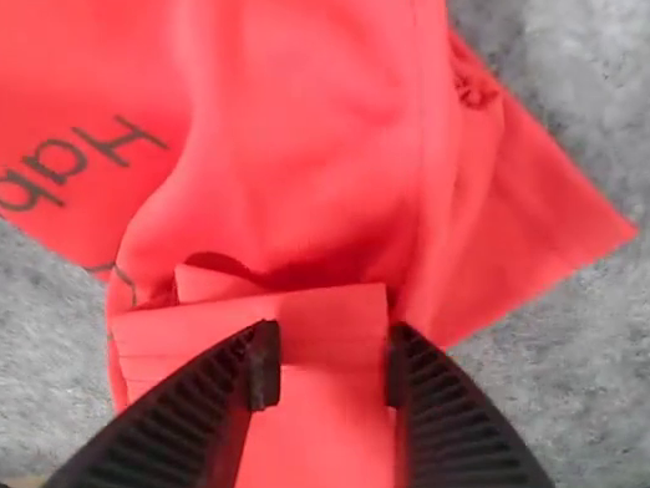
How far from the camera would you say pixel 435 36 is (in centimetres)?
11.1

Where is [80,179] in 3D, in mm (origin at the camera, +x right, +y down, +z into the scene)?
(-62, -16, 142)

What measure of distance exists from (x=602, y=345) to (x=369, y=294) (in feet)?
0.300

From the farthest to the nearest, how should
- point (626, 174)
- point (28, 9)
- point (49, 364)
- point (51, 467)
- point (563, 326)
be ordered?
point (51, 467), point (49, 364), point (563, 326), point (626, 174), point (28, 9)

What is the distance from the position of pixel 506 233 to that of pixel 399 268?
0.035m

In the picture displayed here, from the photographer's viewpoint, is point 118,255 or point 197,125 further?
point 118,255

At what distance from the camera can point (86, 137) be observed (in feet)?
0.437

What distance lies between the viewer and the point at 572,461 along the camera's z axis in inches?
8.42

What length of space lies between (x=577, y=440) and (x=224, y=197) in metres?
0.160

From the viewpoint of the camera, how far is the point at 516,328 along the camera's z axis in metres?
0.179

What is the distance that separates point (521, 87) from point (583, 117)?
1.8cm

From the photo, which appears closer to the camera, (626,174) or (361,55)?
(361,55)

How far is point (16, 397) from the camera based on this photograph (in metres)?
0.220

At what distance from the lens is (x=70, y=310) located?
0.190 meters

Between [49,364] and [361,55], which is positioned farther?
[49,364]

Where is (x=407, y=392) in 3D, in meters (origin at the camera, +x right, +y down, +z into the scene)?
(0.016, 0.028, 0.106)

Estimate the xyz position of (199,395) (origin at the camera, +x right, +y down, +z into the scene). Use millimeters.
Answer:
(-23, 28, 103)

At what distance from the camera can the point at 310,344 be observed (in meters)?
0.140

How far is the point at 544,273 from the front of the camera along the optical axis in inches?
6.33

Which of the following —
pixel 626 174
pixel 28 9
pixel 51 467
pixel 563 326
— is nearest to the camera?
pixel 28 9

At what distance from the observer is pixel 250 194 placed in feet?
0.442

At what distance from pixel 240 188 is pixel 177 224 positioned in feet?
0.071
